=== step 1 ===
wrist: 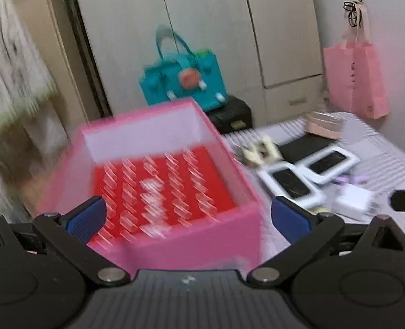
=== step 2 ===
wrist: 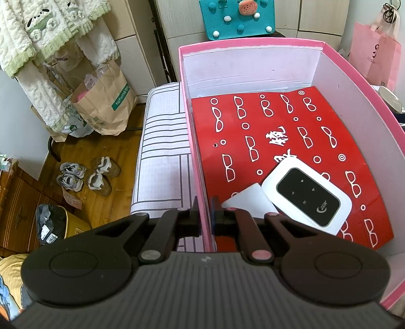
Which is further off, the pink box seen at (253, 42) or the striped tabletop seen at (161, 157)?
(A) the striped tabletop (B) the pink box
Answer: A
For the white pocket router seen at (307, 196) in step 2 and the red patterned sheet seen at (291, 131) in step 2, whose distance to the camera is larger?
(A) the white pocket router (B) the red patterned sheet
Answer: B
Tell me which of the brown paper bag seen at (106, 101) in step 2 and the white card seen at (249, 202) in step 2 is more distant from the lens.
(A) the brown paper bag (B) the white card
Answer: A
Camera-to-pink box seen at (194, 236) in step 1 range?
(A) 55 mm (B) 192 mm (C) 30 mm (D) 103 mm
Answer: B
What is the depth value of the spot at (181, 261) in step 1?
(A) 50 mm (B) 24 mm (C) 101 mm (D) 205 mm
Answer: D
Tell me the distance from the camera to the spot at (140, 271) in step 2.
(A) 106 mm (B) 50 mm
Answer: B
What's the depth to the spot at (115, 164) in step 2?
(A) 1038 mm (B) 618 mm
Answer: A
